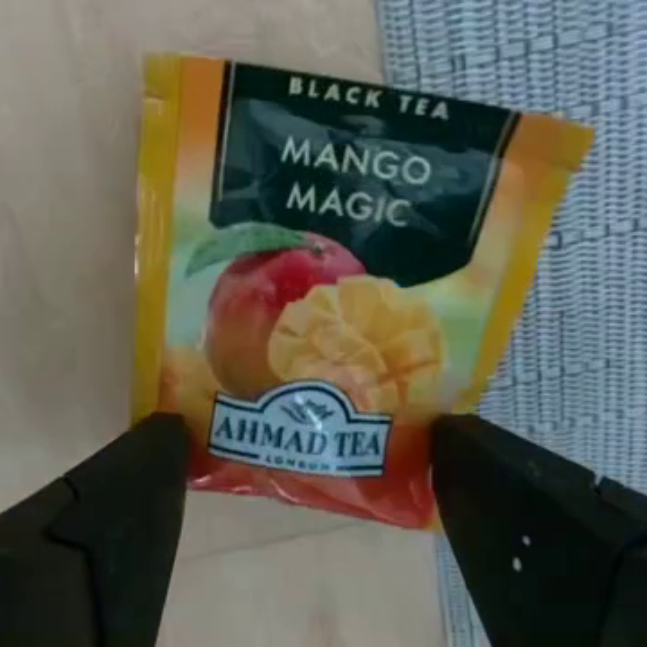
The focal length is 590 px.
[request] how much the gripper must go left-right, up-down and front-back for touching the packet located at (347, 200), in centimetres?
[reply] Right 0.4 centimeters, then up 4.3 centimeters, then back 0.6 centimeters
